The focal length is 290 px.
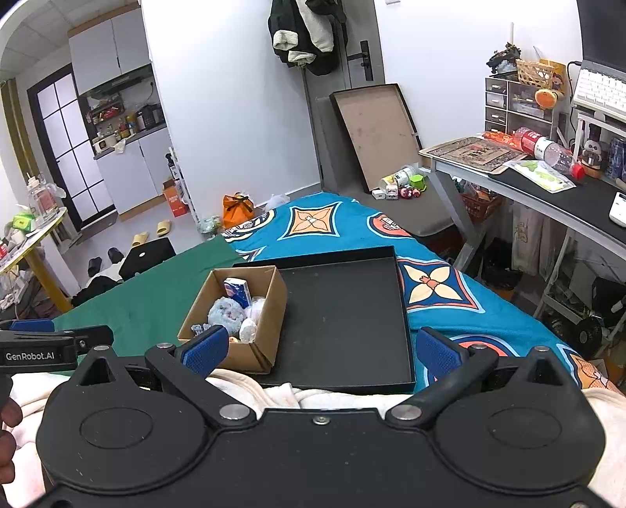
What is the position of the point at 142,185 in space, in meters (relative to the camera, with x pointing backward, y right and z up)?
(-2.472, -1.805, 0.724)

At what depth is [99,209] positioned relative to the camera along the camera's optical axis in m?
2.688

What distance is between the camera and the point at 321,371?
481 mm

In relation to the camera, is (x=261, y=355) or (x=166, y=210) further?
(x=166, y=210)

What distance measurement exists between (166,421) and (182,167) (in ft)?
6.502

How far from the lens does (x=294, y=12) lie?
3.446ft

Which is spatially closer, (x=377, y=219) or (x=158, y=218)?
(x=377, y=219)

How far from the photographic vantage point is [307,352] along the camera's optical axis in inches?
20.39

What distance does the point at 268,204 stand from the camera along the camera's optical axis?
70.62 inches

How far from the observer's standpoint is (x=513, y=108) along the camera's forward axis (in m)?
0.591

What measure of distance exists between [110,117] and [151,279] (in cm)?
273.9

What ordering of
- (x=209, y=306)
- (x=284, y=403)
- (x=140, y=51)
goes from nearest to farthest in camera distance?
(x=284, y=403) → (x=209, y=306) → (x=140, y=51)

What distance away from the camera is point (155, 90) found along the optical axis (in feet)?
7.825

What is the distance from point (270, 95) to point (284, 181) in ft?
2.027

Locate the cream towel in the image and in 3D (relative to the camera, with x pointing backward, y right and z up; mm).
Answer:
(313, 396), at (-406, -13, -209)

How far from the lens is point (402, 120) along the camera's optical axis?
1.111 meters

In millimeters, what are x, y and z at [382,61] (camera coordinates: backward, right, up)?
(-1077, 273, 880)

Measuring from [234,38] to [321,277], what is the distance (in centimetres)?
160.9
